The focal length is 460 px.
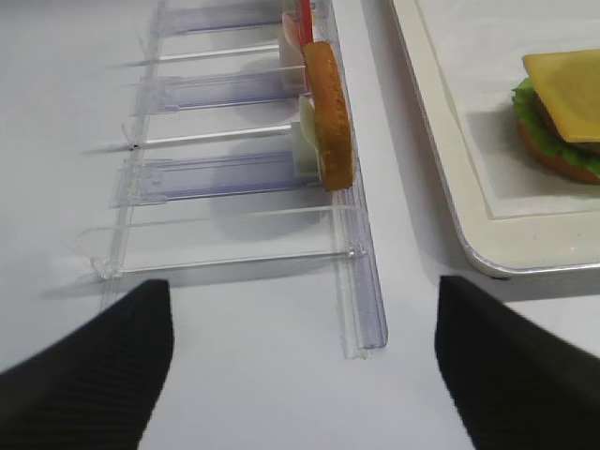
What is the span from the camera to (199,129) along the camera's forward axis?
388 mm

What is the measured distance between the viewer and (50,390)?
6.9 centimetres

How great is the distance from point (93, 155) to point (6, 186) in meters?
0.070

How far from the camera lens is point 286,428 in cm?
25.4

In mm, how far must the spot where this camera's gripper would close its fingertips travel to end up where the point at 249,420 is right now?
168

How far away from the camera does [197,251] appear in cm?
32.2

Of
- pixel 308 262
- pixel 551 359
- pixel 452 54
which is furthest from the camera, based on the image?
pixel 452 54

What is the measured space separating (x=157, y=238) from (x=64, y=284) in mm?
67

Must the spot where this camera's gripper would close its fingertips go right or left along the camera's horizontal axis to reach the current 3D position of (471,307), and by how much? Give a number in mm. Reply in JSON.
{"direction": "right", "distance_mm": 35}

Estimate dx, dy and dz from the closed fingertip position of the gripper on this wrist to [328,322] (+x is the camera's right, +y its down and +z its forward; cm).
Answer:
(1.6, 4.6, 16.5)

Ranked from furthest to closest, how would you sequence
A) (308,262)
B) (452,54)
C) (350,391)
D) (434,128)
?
1. (452,54)
2. (434,128)
3. (308,262)
4. (350,391)

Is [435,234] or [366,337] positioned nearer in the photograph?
[366,337]

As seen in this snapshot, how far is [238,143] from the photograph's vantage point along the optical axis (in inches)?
14.80

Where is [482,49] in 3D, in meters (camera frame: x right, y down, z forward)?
(0.162, -0.138, 0.413)

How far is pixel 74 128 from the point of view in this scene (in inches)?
15.71

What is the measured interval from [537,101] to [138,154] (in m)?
0.308

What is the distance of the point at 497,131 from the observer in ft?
1.176

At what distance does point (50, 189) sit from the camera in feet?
1.193

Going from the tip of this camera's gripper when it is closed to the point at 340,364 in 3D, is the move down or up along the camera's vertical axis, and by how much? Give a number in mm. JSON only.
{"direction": "down", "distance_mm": 67}

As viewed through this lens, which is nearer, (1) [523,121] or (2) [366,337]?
(2) [366,337]

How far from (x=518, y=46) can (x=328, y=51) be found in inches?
8.59

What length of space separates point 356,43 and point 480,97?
0.417ft

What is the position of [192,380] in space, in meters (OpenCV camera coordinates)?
(-0.064, 0.104, 0.273)

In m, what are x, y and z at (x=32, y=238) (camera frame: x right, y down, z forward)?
(-0.197, 0.025, 0.339)

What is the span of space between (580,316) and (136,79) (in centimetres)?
40.0

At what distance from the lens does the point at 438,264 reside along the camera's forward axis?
0.995ft

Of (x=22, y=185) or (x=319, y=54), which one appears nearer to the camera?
(x=319, y=54)
